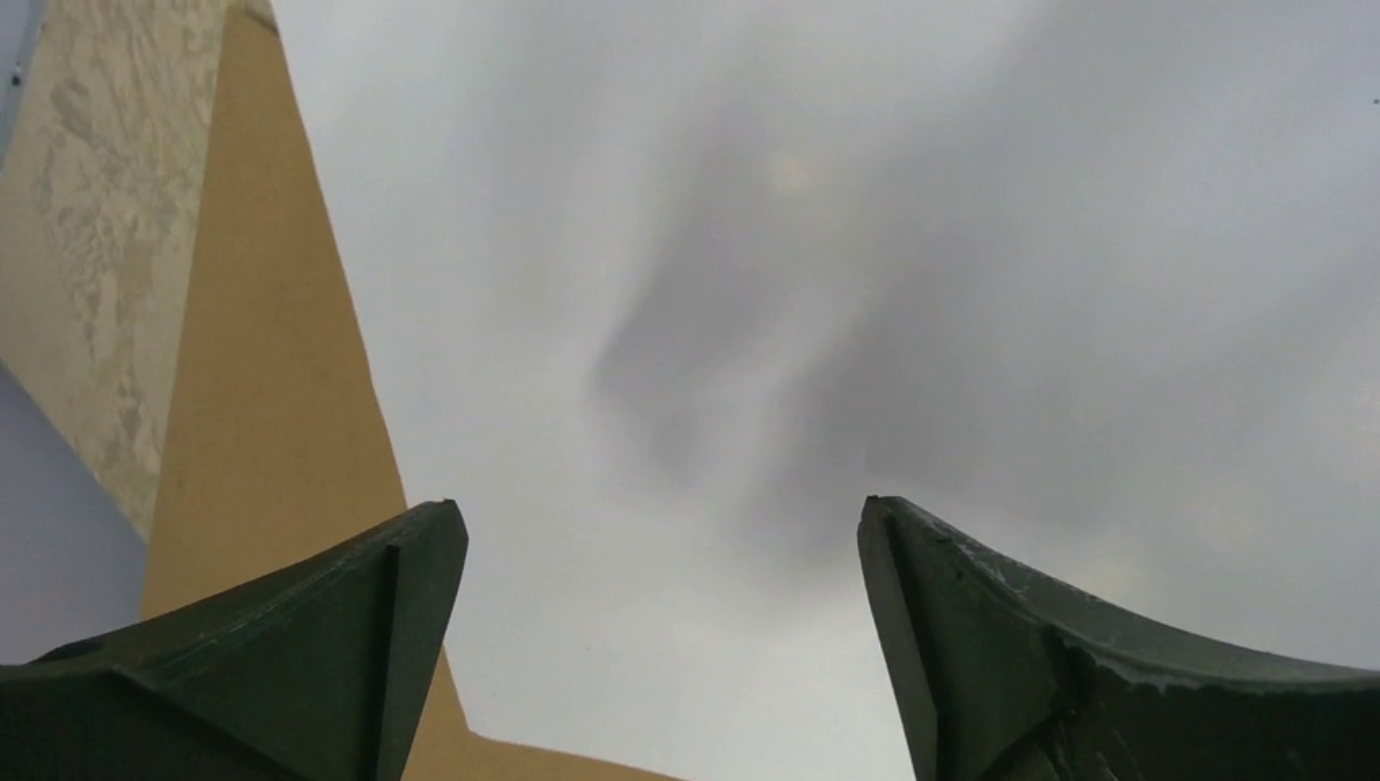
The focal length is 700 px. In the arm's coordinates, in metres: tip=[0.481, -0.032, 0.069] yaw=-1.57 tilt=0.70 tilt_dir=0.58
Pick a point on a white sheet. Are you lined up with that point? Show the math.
White sheet: at (798, 256)
Where the gripper would land if it went straight down: (747, 446)
Gap right in the image ≈ 0.013 m
Gap up in the image ≈ 0.051 m
Image right, in the arm's axes = (cos(yaw), sin(yaw)) = (cos(-1.57), sin(-1.57)) = (0.001, -1.000)
Image up, in the arm's axes = (-sin(yaw), cos(yaw)) = (1.000, 0.001)
Move = gap right × image right + gap up × image up = 0.013 × (0.001, -1.000) + 0.051 × (1.000, 0.001) = (0.051, -0.013) m
New position = tip + move = (0.481, -0.032) + (0.051, -0.013) = (0.532, -0.045) m
Distance to move = √(0.051² + (-0.013)²) = 0.053 m
Lined up (within 0.02 m)? 0.053 ≥ 0.02, so no
